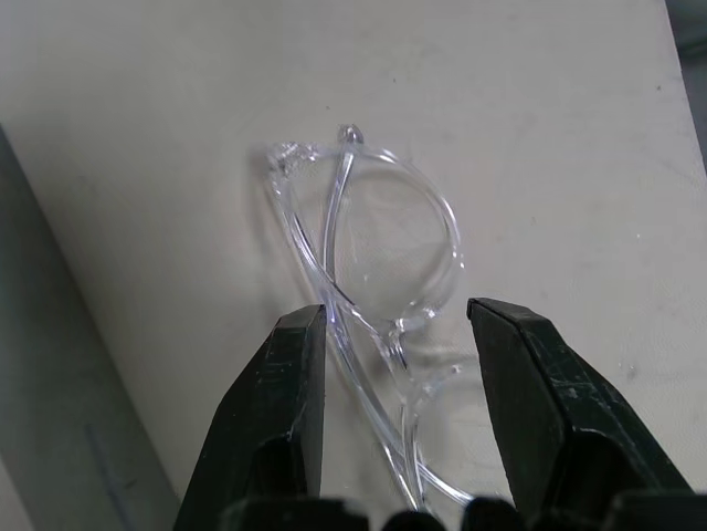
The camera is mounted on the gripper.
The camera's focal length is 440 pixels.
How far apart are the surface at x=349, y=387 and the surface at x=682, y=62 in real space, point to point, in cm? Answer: approx. 15 centimetres
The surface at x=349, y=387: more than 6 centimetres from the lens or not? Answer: yep
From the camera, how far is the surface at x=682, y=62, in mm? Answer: approx. 142 millimetres
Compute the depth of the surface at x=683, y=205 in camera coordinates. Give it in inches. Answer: approx. 6 inches
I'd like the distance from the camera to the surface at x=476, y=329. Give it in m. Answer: approx. 0.11 metres
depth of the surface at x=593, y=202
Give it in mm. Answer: approx. 141 millimetres
